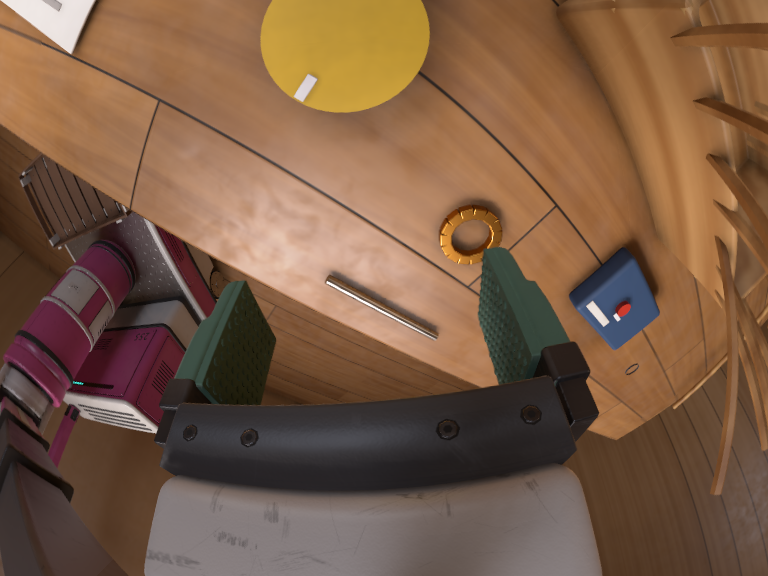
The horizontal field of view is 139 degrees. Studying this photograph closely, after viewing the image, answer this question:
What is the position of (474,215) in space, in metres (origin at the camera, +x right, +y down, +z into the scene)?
(0.075, -0.060, 0.249)

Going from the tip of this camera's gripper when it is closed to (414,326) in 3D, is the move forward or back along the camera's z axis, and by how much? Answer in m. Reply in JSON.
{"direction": "forward", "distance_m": 0.202}

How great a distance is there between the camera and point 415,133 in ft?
0.706

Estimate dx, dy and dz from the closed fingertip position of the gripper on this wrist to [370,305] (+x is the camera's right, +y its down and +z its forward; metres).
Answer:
(-0.006, 0.012, 0.180)

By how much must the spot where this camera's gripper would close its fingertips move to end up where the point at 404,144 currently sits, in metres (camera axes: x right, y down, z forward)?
(0.022, -0.112, 0.090)

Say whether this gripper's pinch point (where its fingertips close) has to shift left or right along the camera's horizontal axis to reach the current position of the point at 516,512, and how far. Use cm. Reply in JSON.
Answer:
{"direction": "right", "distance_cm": 3.0}

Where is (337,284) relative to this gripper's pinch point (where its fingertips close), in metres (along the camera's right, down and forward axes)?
(-0.036, -0.008, 0.163)

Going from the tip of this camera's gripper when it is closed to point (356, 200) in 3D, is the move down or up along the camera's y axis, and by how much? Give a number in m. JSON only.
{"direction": "up", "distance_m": 0.076}

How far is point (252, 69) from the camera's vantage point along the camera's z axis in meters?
0.176

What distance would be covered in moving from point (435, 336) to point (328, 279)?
136 mm

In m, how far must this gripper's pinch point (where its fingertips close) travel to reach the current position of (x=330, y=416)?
0.071

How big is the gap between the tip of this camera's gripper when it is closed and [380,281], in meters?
0.174

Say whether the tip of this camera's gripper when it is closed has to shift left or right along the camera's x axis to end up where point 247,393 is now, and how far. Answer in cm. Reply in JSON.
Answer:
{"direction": "left", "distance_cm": 4.5}

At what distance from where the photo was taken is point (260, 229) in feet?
0.864

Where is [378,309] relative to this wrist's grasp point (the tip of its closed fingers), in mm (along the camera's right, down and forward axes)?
(2, 17, 184)

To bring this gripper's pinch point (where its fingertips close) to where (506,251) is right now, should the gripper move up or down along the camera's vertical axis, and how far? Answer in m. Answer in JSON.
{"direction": "up", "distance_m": 0.018}

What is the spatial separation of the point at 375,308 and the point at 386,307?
0.46 inches

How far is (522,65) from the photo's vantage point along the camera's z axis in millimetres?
177

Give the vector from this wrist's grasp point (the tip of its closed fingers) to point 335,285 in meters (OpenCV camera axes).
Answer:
(-0.038, -0.007, 0.163)
